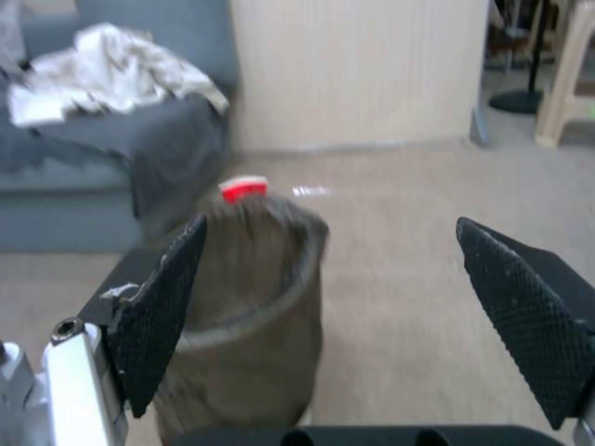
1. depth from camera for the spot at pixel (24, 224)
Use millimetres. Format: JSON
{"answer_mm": 935}
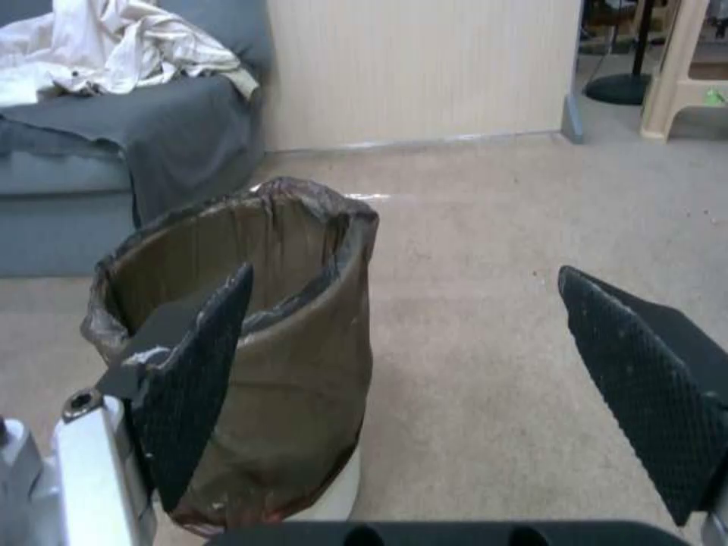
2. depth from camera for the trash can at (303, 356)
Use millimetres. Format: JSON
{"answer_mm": 291}
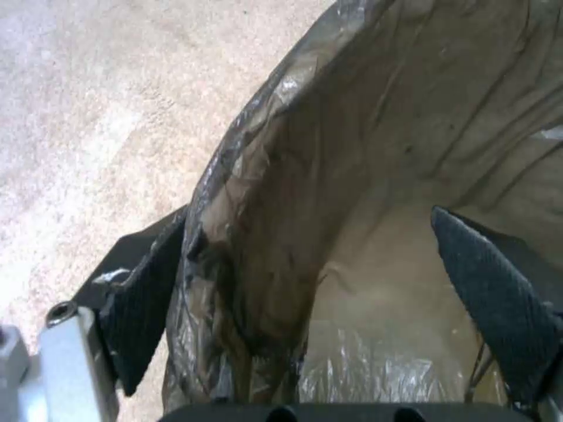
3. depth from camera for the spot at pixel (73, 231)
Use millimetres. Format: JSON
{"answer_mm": 348}
